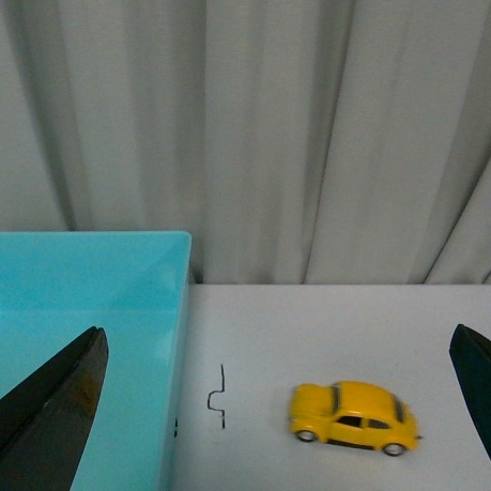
- the toy at (358, 415) sideways distance from gripper: Right: 0.091 m.
- the toy at (358, 415) height off gripper centerline, wrist view: Down: 0.220 m.
- the toy at (358, 415) along-axis offset from the jaw tips: 0.145 m.
